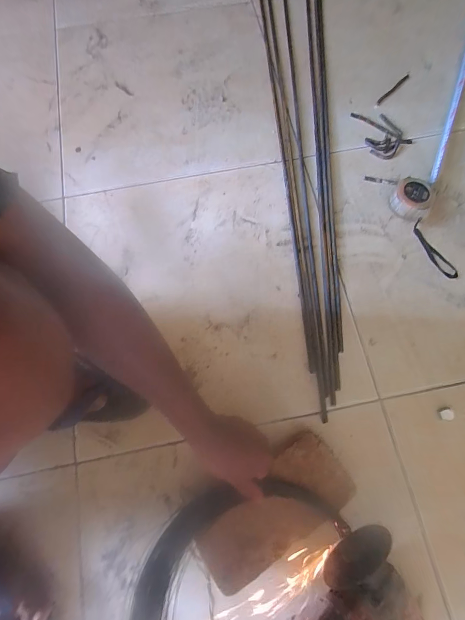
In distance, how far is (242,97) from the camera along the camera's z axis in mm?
635

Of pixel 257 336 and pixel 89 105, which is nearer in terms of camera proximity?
pixel 257 336

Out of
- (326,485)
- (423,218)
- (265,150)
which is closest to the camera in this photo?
(326,485)

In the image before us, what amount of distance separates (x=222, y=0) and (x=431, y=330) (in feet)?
2.857

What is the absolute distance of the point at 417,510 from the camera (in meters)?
0.441

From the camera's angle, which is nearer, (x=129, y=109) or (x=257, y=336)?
(x=257, y=336)

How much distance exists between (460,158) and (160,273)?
63.3 centimetres

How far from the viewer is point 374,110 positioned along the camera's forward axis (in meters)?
0.627

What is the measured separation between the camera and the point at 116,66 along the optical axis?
0.688m

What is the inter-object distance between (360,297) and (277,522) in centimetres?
37.3

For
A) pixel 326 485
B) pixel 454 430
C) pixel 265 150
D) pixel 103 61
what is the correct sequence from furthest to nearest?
pixel 103 61
pixel 265 150
pixel 454 430
pixel 326 485

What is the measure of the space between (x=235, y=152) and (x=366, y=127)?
27.3 cm

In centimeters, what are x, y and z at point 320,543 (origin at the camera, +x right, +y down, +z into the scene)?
(11.5, 30.5, 39.3)

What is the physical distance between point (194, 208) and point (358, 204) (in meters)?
0.322

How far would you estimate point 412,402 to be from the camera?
1.594ft

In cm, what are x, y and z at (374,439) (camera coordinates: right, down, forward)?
(22.3, 20.4, 47.2)

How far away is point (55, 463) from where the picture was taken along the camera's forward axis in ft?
1.576

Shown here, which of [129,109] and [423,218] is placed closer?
[423,218]

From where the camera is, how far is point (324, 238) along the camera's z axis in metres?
0.569

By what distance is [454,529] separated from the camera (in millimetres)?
432

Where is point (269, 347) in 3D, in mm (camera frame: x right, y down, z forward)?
(65, 65, 522)

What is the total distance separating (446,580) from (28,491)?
2.049ft

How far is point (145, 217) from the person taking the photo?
59.6 centimetres
